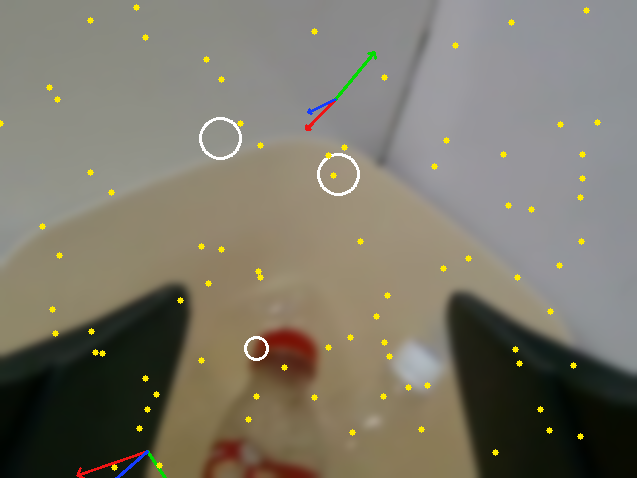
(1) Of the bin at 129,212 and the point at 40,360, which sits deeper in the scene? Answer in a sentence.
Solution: Measured from the camera, the farther of the bin at 129,212 and the point at 40,360 is the bin at 129,212.
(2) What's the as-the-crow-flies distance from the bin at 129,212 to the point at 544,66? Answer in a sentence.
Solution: The distance of the bin at 129,212 from the point at 544,66 is about 43.5 cm.
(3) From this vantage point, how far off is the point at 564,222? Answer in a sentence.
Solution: Seen from the camera, the point at 564,222 lies at a depth of 51.2 cm.
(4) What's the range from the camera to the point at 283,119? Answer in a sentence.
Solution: The camera is separated from the point at 283,119 by 55.1 cm.
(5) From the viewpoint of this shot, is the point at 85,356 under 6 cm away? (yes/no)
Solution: no
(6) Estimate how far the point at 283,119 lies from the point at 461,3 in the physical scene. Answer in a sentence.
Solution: The estimated distance from the point at 283,119 to the point at 461,3 is 23.8 cm.
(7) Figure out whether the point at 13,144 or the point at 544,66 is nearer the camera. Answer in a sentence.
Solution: When the point at 544,66 and the point at 13,144 are compared by distance to the camera, the closer is the point at 13,144.
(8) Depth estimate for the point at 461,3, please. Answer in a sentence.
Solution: Measured from the camera, the point at 461,3 is 52.9 cm away.
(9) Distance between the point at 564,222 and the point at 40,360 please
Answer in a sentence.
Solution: The segment joining the point at 564,222 and the point at 40,360 has a length of 53.4 cm.
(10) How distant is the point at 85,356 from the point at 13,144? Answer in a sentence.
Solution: The segment joining the point at 13,144 and the point at 85,356 has a length of 36.8 cm.
